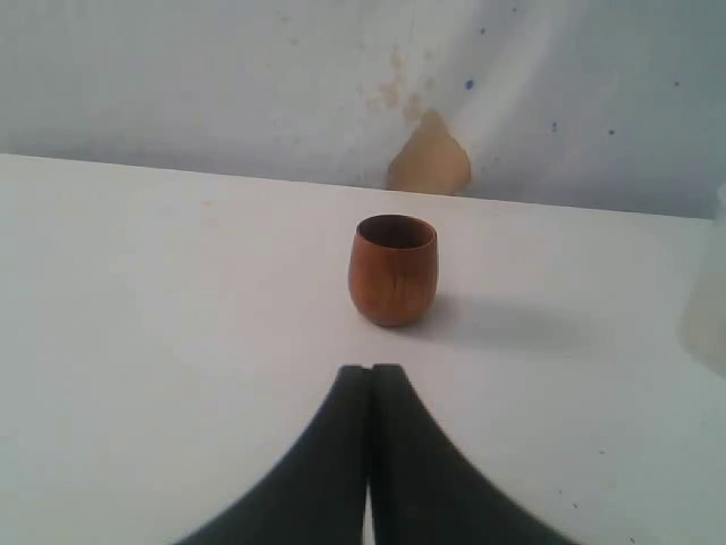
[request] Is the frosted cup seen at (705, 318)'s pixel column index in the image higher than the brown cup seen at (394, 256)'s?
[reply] yes
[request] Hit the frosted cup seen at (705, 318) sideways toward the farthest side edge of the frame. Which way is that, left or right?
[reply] left
